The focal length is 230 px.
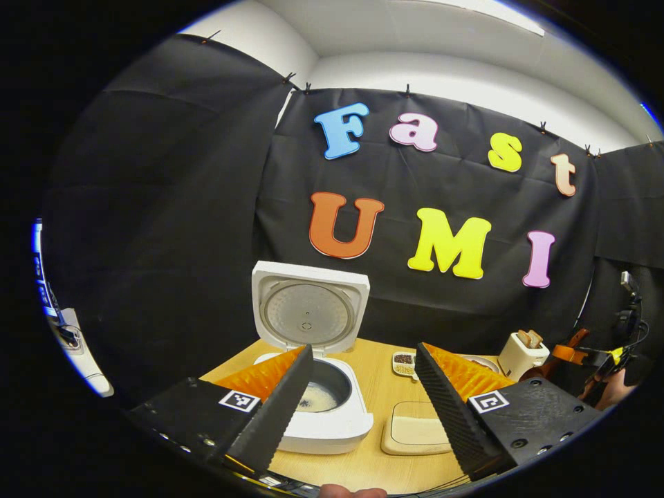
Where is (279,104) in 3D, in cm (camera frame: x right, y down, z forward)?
(-34.6, -90.9, 96.3)

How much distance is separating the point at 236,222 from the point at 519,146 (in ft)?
4.859

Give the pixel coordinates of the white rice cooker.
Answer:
(319,422)

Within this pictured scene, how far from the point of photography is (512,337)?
1.942ft

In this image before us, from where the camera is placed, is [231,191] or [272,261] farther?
[272,261]

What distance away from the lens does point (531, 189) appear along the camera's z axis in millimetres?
691

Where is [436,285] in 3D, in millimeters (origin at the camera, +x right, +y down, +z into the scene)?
(448, 182, 872)

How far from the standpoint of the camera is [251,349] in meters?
0.688

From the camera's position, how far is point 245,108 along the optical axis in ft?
2.645

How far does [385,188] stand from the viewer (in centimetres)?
93.9

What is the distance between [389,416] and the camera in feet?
1.336

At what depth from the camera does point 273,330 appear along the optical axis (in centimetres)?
50.0

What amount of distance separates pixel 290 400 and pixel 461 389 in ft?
0.288

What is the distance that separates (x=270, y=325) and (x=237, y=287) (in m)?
0.607

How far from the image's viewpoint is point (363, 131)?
96.0 cm

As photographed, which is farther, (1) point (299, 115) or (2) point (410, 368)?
(1) point (299, 115)

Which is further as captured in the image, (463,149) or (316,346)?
(463,149)

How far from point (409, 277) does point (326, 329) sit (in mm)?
544
